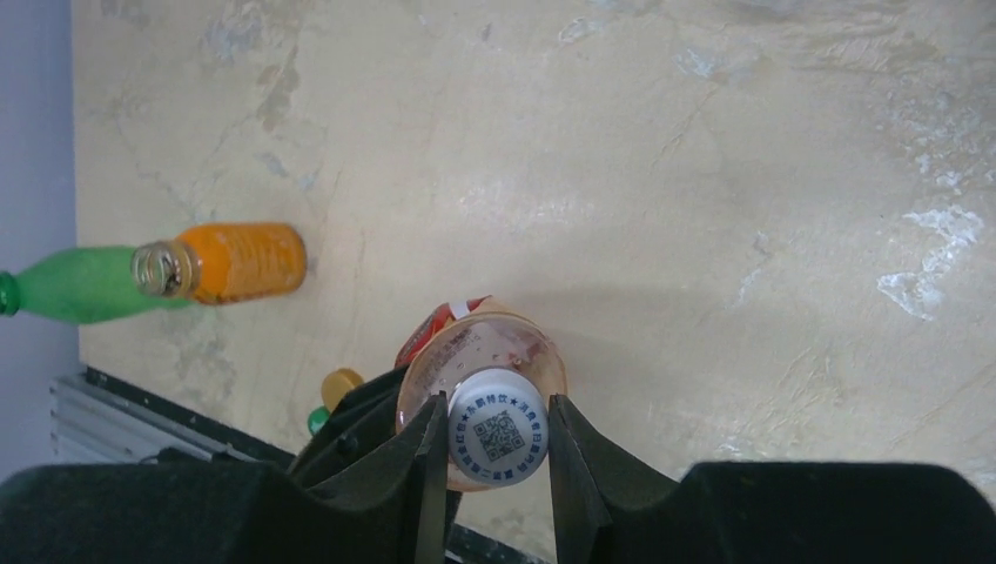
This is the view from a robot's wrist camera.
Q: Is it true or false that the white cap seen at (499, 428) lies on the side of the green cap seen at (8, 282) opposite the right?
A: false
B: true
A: A
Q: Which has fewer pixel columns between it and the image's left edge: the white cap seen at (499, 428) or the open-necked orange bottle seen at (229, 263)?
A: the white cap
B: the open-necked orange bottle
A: B
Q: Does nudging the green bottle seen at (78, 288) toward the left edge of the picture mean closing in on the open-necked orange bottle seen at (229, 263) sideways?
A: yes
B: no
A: B
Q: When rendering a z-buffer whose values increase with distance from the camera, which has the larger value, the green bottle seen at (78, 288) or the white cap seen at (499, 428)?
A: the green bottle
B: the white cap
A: A
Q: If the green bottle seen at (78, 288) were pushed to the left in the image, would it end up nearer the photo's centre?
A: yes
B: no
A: B
